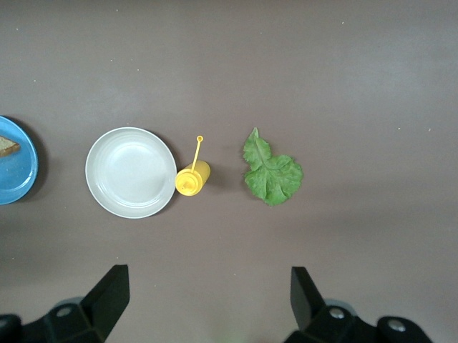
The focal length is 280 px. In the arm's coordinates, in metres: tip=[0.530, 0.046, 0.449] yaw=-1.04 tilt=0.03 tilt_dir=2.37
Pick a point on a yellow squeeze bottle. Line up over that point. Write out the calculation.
Yellow squeeze bottle: at (191, 179)
Spot straight below the gripper: (230, 174)
Error right in the image ≈ -0.061 m
Error up in the image ≈ 0.013 m
Image right, in the arm's axes = (cos(yaw), sin(yaw)) = (cos(-1.04), sin(-1.04)) = (0.506, -0.862)
Image up, in the arm's axes = (-sin(yaw), cos(yaw)) = (0.862, 0.506)
Move = error right × image right + error up × image up = -0.061 × (0.506, -0.862) + 0.013 × (0.862, 0.506) = (-0.020, 0.059) m
Goal = tip + move = (0.530, 0.046) + (-0.020, 0.059) = (0.510, 0.105) m
Distance to move = √((-0.020)² + 0.059²) = 0.062 m
Already lined up (within 0.02 m)? 0.062 ≥ 0.02, so no
